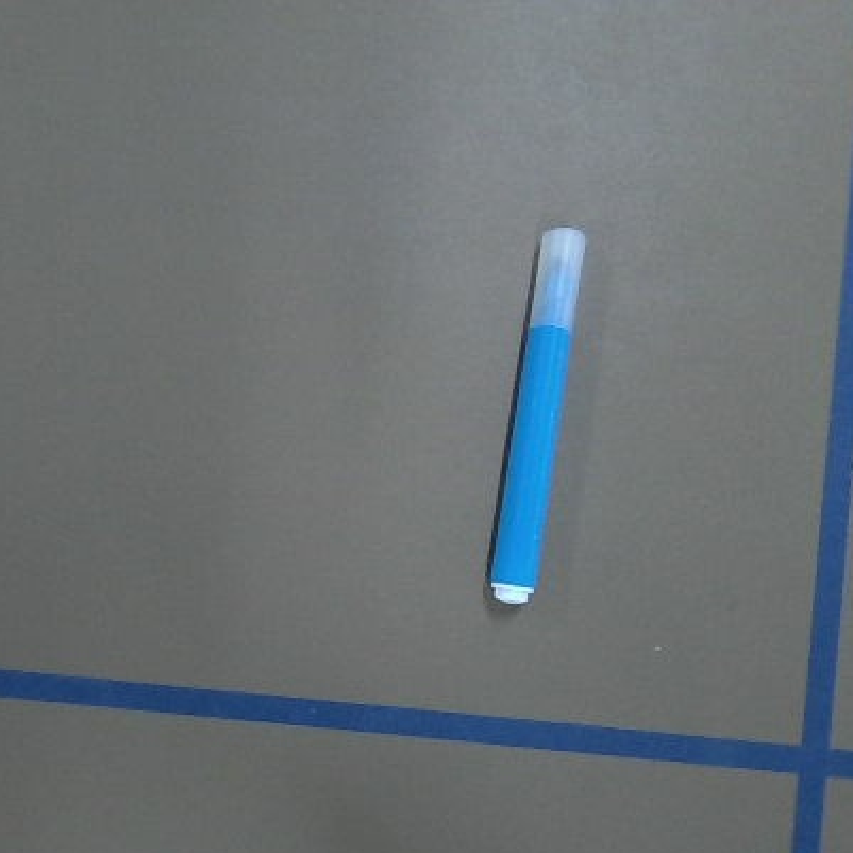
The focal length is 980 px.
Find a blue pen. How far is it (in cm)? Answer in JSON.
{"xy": [515, 562], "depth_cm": 34.3}
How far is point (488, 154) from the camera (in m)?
0.362
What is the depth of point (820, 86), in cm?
36.1
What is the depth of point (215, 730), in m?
0.354
